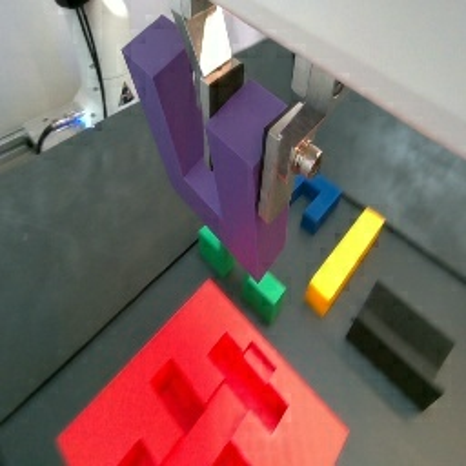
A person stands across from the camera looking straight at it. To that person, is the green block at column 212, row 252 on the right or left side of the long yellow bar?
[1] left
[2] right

2

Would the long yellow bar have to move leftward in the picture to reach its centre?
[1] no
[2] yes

2

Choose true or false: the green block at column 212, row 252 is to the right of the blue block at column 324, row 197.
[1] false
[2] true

1

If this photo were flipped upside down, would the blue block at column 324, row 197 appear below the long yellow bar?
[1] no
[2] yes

2

